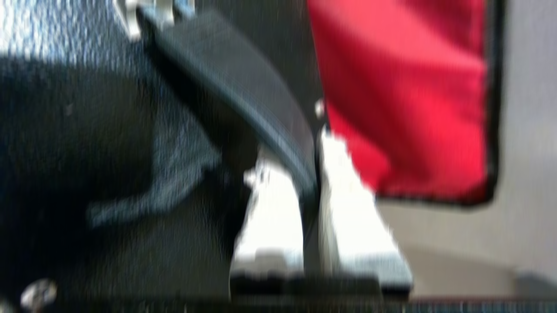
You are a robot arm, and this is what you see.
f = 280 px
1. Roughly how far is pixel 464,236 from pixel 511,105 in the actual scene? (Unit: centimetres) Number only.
17.3
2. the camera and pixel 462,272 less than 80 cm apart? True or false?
true
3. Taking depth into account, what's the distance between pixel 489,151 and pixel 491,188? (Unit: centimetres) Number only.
4.4
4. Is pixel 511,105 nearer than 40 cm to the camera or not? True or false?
true
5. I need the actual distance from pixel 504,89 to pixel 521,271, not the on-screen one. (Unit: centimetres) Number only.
22.1
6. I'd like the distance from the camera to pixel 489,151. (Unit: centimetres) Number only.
22.7
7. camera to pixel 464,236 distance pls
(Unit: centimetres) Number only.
30.9
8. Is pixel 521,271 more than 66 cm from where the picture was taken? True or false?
false
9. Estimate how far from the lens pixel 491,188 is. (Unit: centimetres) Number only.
24.9
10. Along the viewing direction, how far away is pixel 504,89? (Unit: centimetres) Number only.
19.2
